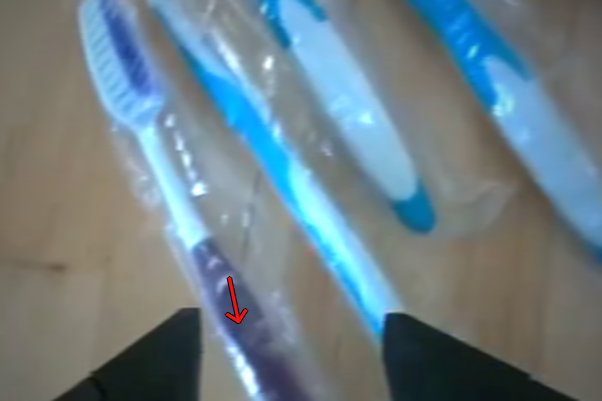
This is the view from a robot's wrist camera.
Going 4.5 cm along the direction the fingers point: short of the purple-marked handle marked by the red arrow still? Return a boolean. false
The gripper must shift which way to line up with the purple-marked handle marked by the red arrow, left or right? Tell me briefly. Left, that's it.
